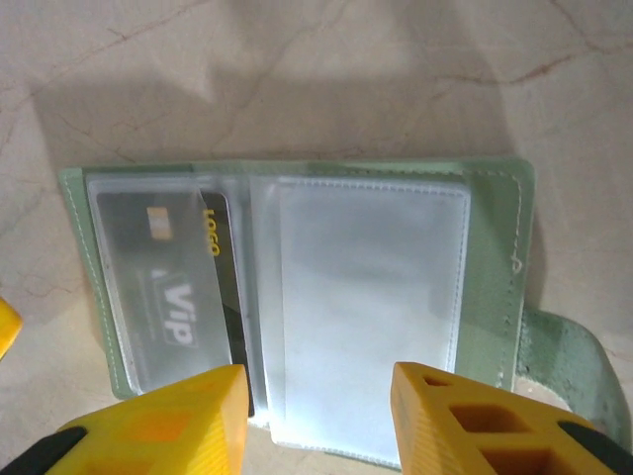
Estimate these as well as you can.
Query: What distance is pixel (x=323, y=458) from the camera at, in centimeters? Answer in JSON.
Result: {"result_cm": 14.9}
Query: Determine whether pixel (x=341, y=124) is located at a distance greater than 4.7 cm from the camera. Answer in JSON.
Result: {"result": true}
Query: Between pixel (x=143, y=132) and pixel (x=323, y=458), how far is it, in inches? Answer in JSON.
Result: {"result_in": 5.5}
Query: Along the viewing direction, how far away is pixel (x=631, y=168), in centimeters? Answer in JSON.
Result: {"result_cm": 8.9}
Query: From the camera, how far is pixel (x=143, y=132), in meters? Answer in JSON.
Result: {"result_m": 0.138}
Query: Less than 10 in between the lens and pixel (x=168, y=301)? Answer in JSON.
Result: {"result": true}
